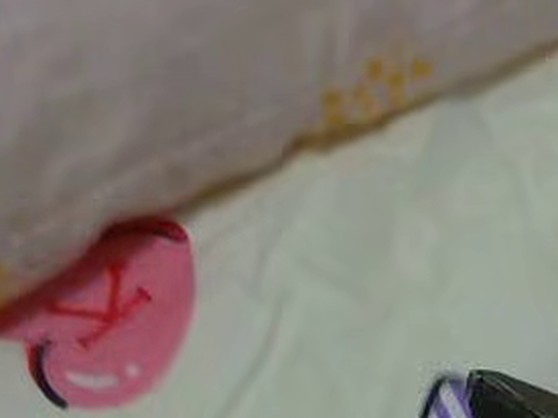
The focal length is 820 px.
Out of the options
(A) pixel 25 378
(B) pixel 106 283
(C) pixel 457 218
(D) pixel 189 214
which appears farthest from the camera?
(C) pixel 457 218

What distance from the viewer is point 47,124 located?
0.19 m

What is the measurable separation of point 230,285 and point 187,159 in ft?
0.13

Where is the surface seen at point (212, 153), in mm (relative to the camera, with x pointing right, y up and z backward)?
(-19, 16, -236)

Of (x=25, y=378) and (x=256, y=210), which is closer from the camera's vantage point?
(x=25, y=378)

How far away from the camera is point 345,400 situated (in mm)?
229

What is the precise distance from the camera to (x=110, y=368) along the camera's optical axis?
21.8 cm

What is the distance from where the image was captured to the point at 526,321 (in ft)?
0.85

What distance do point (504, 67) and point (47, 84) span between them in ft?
0.68

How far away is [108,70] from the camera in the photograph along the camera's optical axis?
0.20 metres

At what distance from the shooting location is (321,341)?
23.9 cm

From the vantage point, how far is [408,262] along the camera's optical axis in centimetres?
26.6

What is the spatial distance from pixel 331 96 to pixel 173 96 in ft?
0.21

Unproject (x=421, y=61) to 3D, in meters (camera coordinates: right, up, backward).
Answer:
(0.048, 0.049, -0.291)

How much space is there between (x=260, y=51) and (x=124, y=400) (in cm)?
10.5

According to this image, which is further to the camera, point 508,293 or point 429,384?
point 508,293

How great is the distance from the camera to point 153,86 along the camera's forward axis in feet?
0.70

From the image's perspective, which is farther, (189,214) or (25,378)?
(189,214)

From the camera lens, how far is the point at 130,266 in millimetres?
238

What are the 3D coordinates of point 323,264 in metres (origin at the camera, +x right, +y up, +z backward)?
(0.014, -0.017, -0.257)

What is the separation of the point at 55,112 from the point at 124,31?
2.8 centimetres

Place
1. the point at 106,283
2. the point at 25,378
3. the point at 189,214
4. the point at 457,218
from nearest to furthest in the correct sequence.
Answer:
the point at 25,378 < the point at 106,283 < the point at 189,214 < the point at 457,218

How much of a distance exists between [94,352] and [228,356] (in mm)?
38
